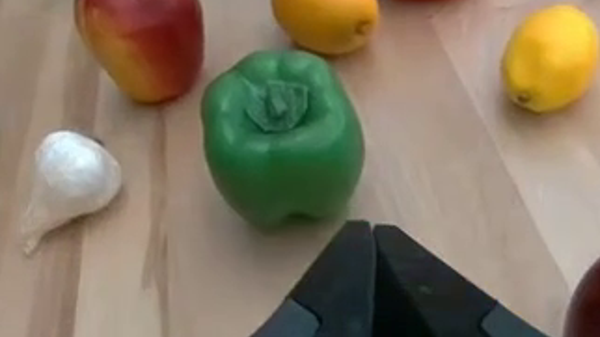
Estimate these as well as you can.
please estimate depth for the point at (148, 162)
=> Somewhere near 36.7 cm.
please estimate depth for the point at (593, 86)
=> Somewhere near 35.1 cm.
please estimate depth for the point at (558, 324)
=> Somewhere near 26.4 cm.
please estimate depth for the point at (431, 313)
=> Somewhere near 7.2 cm.
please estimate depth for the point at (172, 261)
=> Somewhere near 31.9 cm.
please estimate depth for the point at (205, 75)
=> Somewhere near 41.1 cm.
